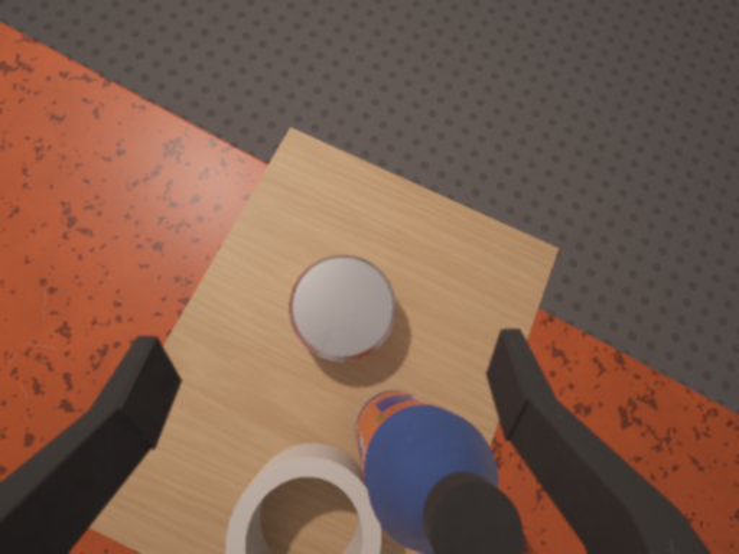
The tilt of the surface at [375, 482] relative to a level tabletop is 65 deg.
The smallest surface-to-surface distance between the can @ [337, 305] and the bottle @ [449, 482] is 0.032 m.
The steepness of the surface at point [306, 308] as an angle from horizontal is 0 deg.
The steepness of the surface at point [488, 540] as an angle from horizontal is 0 deg.
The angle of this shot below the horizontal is 77 deg.
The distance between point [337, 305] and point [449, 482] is 0.184 m.
